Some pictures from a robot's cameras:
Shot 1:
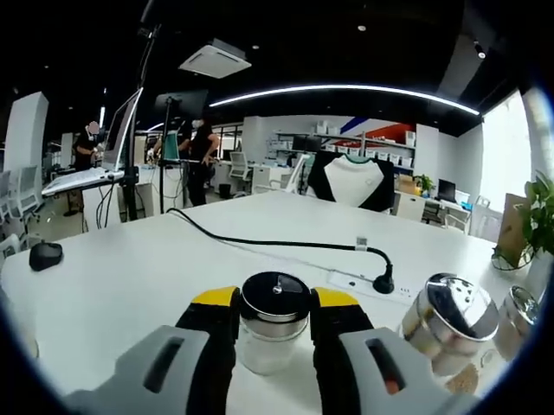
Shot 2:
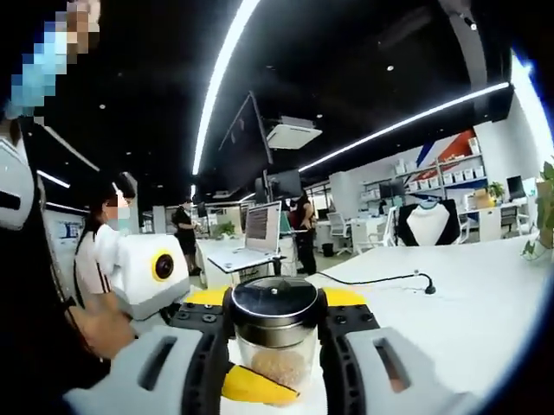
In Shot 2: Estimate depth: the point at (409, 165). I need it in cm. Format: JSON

{"value_cm": 412.0}

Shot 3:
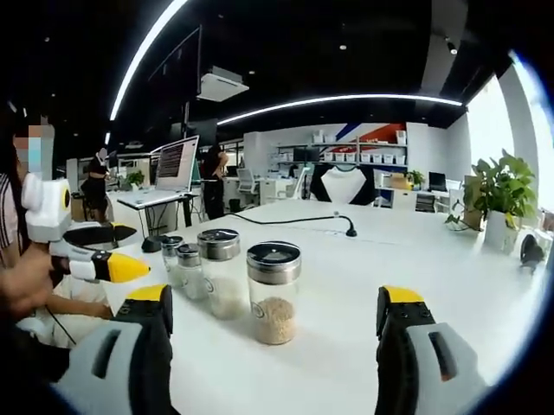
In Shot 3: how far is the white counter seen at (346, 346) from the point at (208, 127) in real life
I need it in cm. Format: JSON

{"value_cm": 222.4}

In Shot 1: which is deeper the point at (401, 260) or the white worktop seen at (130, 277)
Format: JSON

{"value": "point at (401, 260)"}

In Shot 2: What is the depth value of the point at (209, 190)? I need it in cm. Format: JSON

{"value_cm": 586.5}

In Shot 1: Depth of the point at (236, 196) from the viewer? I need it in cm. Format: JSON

{"value_cm": 377.6}

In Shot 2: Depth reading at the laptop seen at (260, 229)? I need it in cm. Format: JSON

{"value_cm": 94.9}

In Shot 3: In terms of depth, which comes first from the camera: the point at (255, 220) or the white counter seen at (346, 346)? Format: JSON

{"value": "white counter seen at (346, 346)"}

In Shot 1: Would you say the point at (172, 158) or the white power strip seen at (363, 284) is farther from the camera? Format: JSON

{"value": "point at (172, 158)"}

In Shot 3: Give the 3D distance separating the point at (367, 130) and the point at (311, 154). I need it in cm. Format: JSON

{"value_cm": 226.2}

